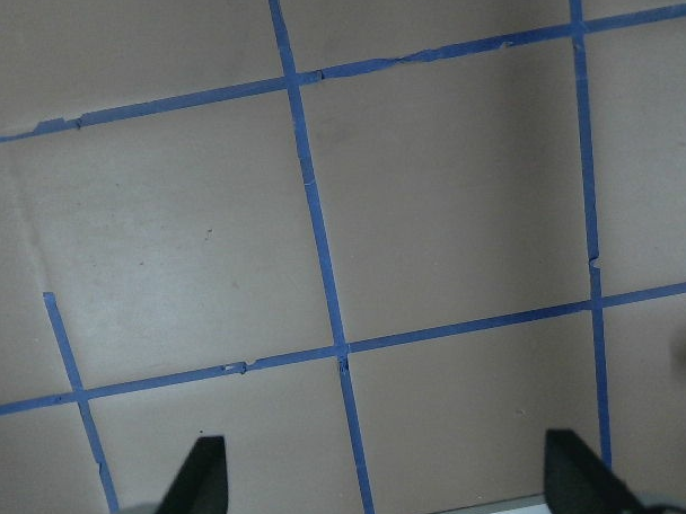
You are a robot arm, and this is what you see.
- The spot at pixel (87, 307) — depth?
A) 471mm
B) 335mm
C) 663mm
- A)
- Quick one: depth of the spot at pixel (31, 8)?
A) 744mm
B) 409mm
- B)
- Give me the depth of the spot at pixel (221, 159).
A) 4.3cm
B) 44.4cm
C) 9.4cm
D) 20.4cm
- B)
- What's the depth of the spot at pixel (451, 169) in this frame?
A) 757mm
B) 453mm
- B)
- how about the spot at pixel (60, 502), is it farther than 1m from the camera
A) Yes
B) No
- B)
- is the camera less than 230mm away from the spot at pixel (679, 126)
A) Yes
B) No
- B)
